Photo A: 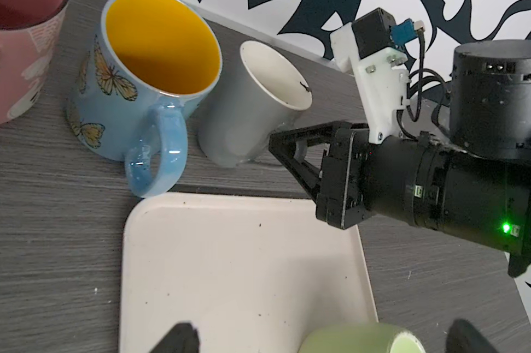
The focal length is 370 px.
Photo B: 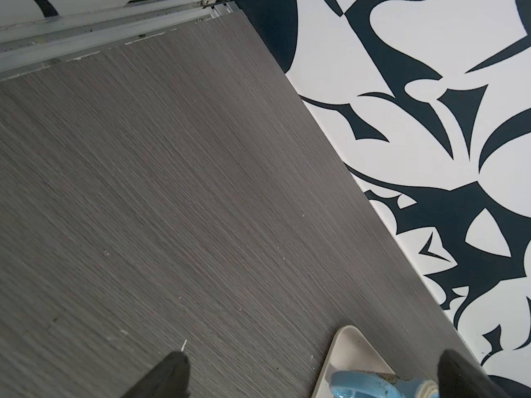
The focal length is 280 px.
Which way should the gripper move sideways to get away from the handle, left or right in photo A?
Right.
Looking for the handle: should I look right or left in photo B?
Right.
